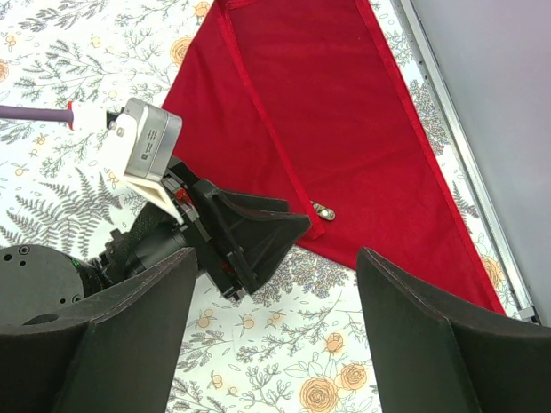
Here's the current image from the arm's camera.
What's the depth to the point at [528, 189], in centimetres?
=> 35.7 centimeters
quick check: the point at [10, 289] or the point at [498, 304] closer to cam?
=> the point at [10, 289]
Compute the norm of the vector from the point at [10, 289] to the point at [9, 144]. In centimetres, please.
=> 31.3 centimeters
